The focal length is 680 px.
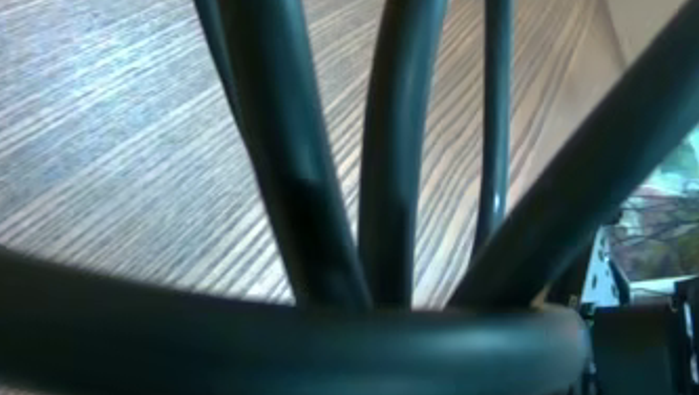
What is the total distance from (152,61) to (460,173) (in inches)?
8.82

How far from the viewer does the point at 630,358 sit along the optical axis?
0.43 metres

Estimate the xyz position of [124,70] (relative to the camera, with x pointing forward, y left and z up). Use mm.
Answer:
(224, 72, 41)

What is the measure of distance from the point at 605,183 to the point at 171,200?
0.617 ft

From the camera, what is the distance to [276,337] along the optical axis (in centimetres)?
5.2

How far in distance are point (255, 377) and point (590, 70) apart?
2.408 ft

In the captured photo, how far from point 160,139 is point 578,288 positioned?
34.2 cm

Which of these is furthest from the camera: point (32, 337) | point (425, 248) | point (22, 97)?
point (425, 248)

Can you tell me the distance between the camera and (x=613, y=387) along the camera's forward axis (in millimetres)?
439

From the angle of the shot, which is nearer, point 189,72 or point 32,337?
point 32,337

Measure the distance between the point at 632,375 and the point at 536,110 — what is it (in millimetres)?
220

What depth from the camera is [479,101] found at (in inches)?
18.19

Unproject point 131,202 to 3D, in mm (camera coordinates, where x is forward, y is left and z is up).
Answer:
(219, 67, -1)

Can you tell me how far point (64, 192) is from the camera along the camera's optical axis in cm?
20.2

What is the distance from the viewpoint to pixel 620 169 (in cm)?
6.2

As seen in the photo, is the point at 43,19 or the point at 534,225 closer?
the point at 534,225

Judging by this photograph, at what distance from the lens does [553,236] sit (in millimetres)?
67

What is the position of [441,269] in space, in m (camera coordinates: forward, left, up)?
(0.374, -0.051, -0.039)

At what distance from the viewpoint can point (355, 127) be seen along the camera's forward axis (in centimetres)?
32.7

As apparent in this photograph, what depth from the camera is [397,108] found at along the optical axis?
0.264ft

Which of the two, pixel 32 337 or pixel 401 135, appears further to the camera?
pixel 401 135

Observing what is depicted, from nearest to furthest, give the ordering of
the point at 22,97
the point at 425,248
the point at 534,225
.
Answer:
the point at 534,225
the point at 22,97
the point at 425,248
